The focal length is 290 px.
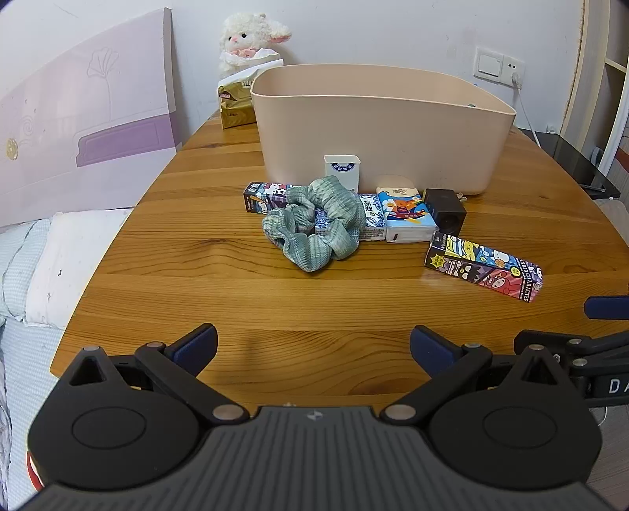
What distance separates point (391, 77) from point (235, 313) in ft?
1.305

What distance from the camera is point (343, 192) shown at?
240 mm

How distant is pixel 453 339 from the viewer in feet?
0.642

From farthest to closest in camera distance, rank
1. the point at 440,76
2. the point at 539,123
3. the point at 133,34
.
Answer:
the point at 539,123 > the point at 133,34 > the point at 440,76

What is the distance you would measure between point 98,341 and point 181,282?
96 mm

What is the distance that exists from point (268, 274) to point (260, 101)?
0.512 ft

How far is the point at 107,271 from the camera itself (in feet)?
0.826

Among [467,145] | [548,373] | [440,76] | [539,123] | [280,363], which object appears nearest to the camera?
[548,373]

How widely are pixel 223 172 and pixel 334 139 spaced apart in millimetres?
182

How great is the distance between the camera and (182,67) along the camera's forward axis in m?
0.596

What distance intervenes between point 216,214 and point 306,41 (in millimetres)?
552

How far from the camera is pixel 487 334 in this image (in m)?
0.196

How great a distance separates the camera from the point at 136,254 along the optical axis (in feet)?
0.882

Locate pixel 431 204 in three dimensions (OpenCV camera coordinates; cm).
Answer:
(11.2, -5.0, 26.4)

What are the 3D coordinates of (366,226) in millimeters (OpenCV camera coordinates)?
(45, -27, 256)

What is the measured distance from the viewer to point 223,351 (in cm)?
19.5

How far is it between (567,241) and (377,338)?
0.959 ft

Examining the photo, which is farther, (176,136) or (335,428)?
(176,136)

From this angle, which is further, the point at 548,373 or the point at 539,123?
the point at 539,123

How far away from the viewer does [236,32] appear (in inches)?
18.62

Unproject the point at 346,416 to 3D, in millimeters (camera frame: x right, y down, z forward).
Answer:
(7, 36, 59)

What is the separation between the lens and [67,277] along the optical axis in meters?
0.611

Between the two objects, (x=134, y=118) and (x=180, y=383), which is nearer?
(x=180, y=383)
